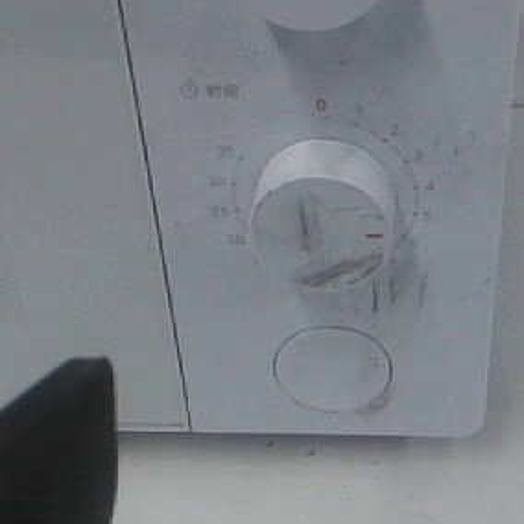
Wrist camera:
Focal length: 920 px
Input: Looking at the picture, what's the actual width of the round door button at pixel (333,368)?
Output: 3.5 cm
